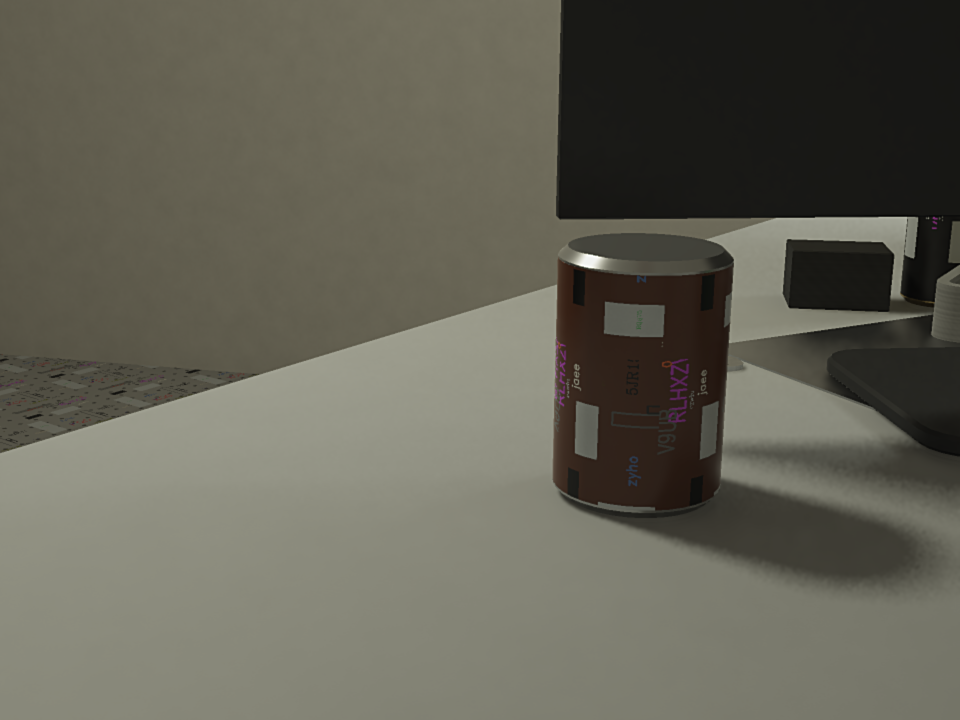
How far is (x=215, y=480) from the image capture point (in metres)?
0.58

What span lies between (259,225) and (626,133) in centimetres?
314.6

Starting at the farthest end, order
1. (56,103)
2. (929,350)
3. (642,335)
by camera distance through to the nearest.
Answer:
(56,103) > (929,350) > (642,335)

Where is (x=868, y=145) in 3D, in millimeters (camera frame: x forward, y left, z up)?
(653, -196, 108)

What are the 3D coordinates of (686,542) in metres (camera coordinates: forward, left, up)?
(0.522, -0.083, -0.074)

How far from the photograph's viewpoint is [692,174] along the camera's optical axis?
648 mm

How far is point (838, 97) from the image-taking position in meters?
0.65

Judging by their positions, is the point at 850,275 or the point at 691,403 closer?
the point at 691,403

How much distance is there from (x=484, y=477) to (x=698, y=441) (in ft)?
0.34

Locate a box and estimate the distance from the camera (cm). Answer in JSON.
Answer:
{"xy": [838, 275], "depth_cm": 91.5}

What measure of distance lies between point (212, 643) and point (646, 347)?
0.20 metres

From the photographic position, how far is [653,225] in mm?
3432

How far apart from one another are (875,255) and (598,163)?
34.6cm

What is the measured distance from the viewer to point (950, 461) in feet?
2.03

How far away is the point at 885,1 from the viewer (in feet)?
2.08

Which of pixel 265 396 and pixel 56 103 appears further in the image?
pixel 56 103

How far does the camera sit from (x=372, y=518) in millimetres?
543

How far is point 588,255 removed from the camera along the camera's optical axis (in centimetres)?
52.9
